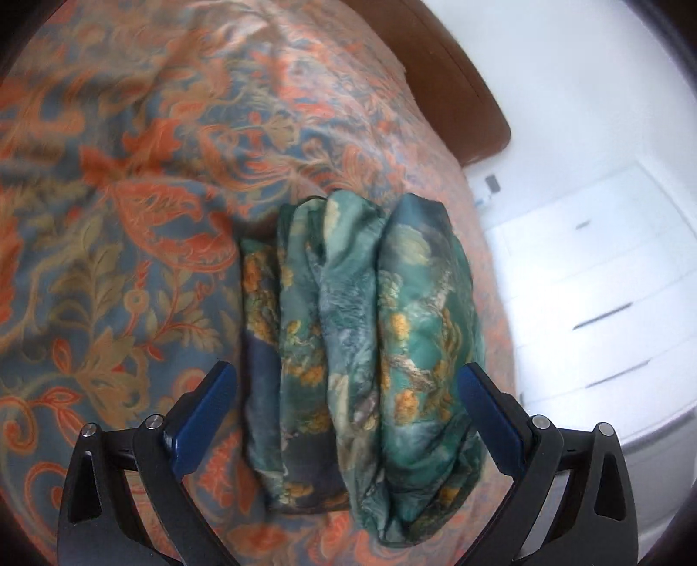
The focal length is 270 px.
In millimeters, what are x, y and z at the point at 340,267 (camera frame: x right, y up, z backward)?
(-3, 15, -168)

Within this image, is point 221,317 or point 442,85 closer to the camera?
point 221,317

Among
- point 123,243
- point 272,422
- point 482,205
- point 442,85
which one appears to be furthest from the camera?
point 482,205

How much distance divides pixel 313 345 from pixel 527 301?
1.972 metres

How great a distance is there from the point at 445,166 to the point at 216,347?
128.3cm

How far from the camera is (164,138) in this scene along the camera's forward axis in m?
0.147

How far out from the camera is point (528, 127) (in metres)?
1.332

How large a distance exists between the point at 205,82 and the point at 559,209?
8.354 feet

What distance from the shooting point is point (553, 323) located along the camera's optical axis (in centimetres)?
139.3

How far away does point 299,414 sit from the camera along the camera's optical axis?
14.9 cm

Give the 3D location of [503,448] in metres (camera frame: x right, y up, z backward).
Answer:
(0.051, -0.051, -0.066)

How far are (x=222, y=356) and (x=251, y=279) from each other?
0.059 m

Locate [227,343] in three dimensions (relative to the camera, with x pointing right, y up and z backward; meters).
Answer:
(-0.073, -0.032, -0.156)

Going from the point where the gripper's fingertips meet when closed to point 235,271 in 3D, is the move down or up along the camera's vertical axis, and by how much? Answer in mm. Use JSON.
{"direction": "up", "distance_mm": 49}

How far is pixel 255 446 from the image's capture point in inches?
5.72

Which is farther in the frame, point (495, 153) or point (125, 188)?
point (495, 153)

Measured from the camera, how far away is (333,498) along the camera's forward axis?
0.147 meters

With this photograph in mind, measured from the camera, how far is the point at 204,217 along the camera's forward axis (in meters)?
0.162

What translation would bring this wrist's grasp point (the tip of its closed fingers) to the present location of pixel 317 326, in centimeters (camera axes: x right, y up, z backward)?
(-1.7, 1.3, -3.5)

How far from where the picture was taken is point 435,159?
1013mm

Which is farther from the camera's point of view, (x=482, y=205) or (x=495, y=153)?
(x=482, y=205)

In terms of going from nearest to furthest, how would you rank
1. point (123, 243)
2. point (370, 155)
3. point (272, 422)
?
point (123, 243), point (272, 422), point (370, 155)

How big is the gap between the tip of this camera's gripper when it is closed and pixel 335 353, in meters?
0.023

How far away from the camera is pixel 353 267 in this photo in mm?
168

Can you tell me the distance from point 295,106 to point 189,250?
0.268m

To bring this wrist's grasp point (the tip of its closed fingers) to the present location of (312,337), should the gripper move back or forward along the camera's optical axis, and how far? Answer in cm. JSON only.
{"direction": "forward", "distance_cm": 3.2}

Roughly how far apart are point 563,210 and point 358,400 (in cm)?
252.4
